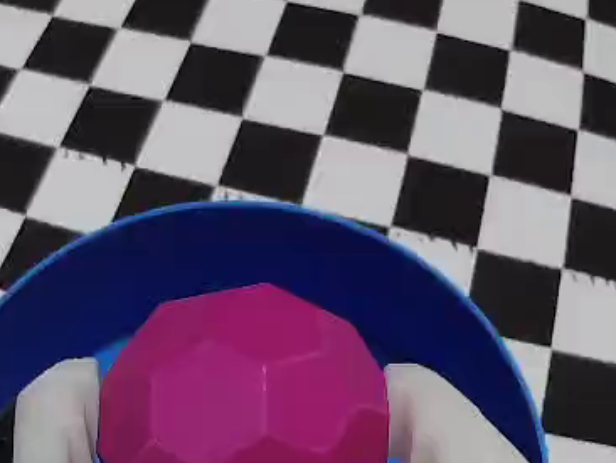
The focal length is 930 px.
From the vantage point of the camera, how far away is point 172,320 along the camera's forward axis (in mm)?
118

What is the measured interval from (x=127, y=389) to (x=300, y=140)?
112mm

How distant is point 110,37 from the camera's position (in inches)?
9.01

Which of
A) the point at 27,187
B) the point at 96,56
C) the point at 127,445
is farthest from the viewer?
the point at 96,56

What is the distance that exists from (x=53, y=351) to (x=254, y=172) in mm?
65

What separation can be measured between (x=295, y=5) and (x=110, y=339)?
103 mm

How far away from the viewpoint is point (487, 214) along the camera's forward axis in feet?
0.679

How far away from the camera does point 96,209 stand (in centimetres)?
20.3

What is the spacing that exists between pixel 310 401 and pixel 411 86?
0.133 metres

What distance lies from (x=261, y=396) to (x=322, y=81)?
0.132 m

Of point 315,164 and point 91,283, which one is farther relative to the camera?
point 315,164

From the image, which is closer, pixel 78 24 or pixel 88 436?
pixel 88 436

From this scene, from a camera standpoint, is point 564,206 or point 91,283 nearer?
point 91,283

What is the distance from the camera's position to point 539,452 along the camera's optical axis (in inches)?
5.48

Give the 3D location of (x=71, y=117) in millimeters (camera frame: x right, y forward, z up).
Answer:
(-57, 216, 28)

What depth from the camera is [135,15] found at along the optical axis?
233 millimetres

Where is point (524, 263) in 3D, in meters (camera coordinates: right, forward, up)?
(0.048, 0.201, -0.007)

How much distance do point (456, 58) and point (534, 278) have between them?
0.064 metres

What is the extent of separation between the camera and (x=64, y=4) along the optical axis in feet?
0.770

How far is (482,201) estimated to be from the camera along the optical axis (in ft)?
0.685

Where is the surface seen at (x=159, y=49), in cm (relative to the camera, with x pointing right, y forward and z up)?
(-3.7, 22.7, 4.6)

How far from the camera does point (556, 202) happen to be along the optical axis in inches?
8.24

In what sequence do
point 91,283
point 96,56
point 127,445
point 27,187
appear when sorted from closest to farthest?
1. point 127,445
2. point 91,283
3. point 27,187
4. point 96,56
